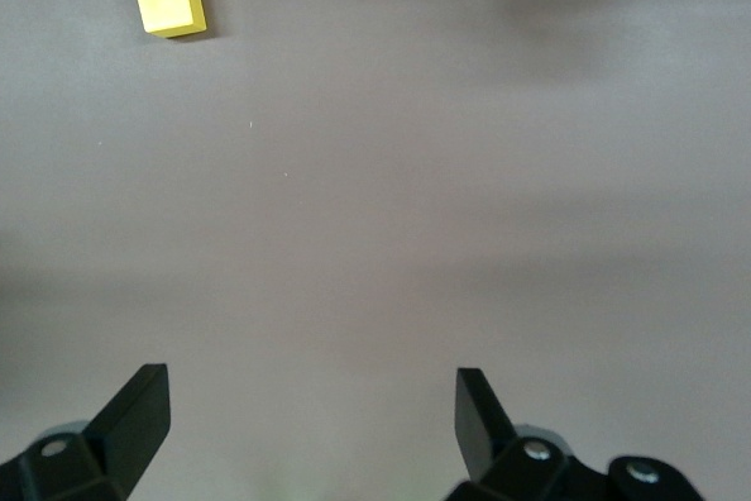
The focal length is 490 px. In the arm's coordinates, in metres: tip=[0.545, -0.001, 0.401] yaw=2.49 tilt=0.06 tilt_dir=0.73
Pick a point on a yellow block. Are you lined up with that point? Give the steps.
Yellow block: pixel (171, 4)
Where the gripper would land: (340, 192)
Gap right in the image ≈ -0.160 m
Gap up in the image ≈ 0.194 m
Image right, in the arm's axes = (cos(yaw), sin(yaw)) = (cos(2.49), sin(2.49)) = (-0.795, 0.606)
Image up, in the arm's axes = (-sin(yaw), cos(yaw)) = (-0.606, -0.795)
Move = gap right · image right + gap up · image up = -0.160 · (-0.795, 0.606) + 0.194 · (-0.606, -0.795) = (0.010, -0.251) m
Goal = tip + move = (0.545, -0.001) + (0.010, -0.251) = (0.555, -0.252) m
Length of the move = √(0.010² + (-0.251)²) = 0.251 m
Lined up (within 0.02 m)? 0.251 ≥ 0.02, so no
